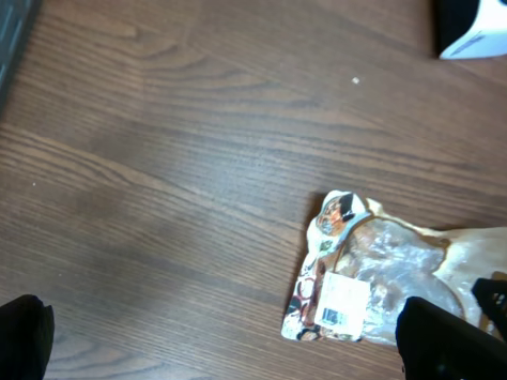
Prompt: how far forward must the claw go to be level with the barcode label at pixel (343,299)
A rough figure will do.
Response: about 171mm

Prompt: By how much, and which way, is the barcode label at pixel (343,299) off to the side of the gripper? A rough figure will do.
Response: right by 119mm

